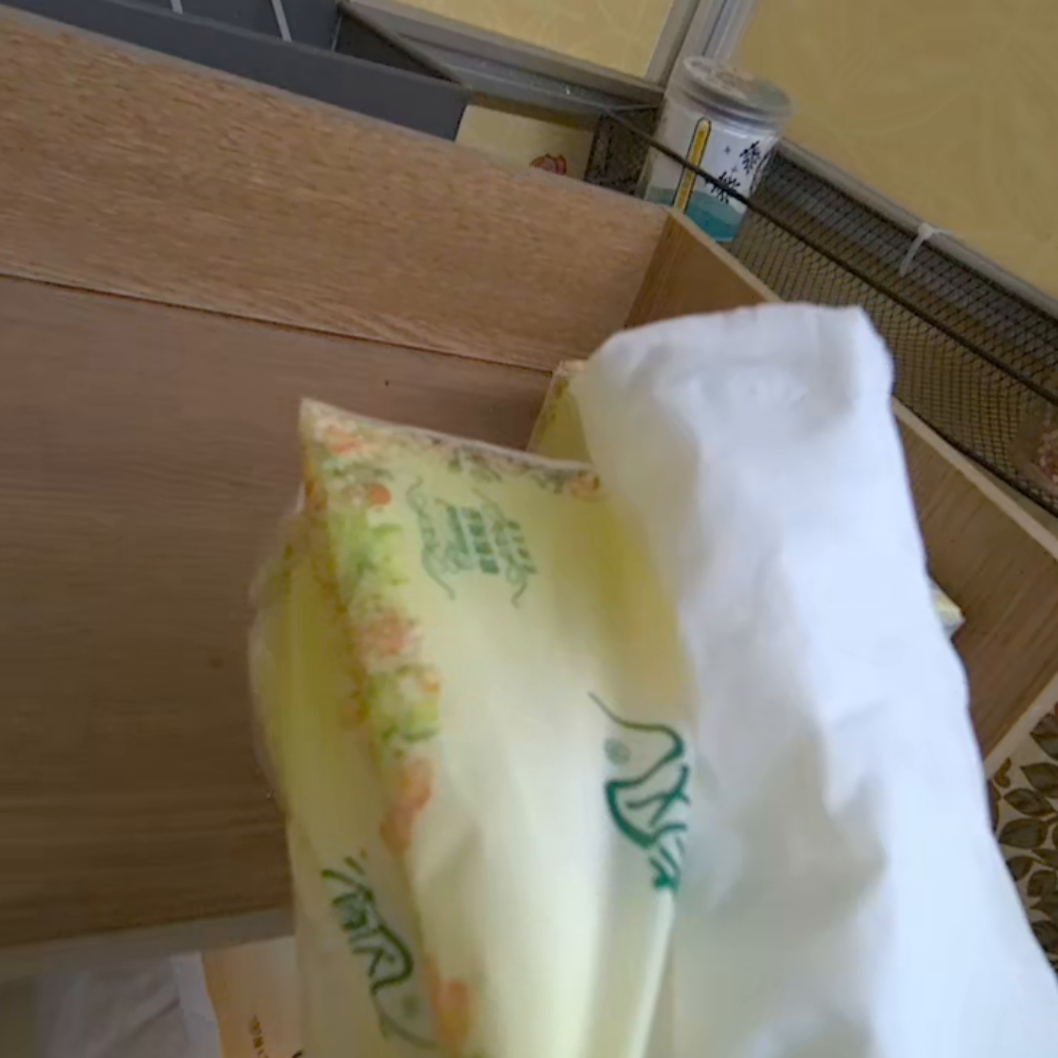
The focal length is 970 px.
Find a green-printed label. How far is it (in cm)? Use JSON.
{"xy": [647, 797], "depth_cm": 10.2}
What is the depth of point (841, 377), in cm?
11.9
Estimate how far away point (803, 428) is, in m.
0.12
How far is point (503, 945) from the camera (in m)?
0.09
